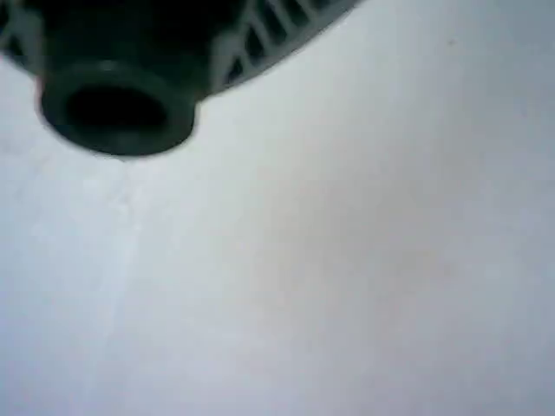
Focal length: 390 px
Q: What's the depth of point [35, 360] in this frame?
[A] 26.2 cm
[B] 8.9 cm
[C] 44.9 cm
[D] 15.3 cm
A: [A]
